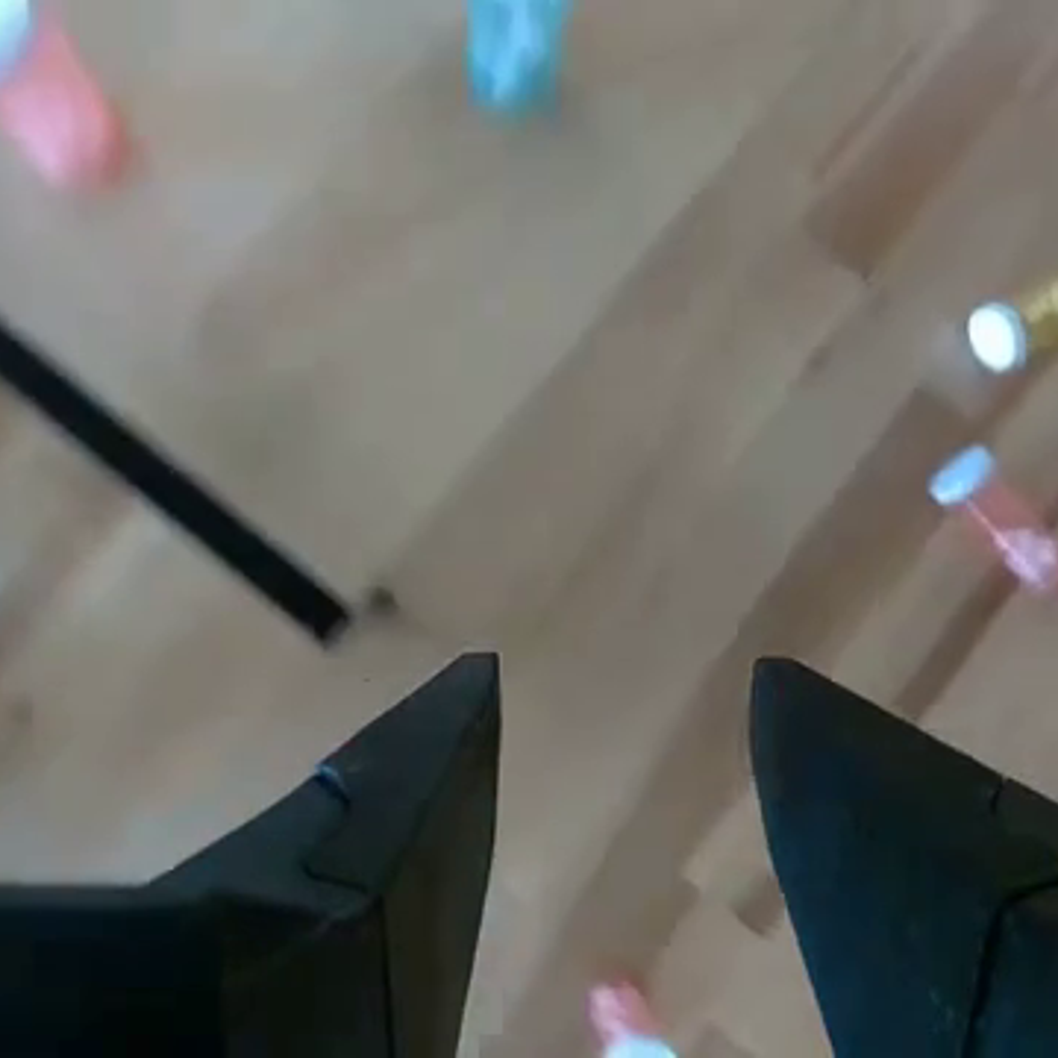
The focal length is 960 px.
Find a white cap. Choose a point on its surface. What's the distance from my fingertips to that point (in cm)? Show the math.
Where the fingertips would meet: at (643, 703), depth ≈ 11.0 cm
White cap: at (965, 474), depth ≈ 40.0 cm
Ahead = object depth − fingertip depth = 40.0 − 11.0 = 29.0 cm
Right of the fingertips ≈ 16.3 cm
Down from the fingertips ≈ -4.5 cm
Distance = √(ahead² + right² + down²) = √(29.0² + 16.3² + (-4.5)²) = 33.6 cm
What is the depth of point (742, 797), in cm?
39.5
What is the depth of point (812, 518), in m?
0.403
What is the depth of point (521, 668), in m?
0.390
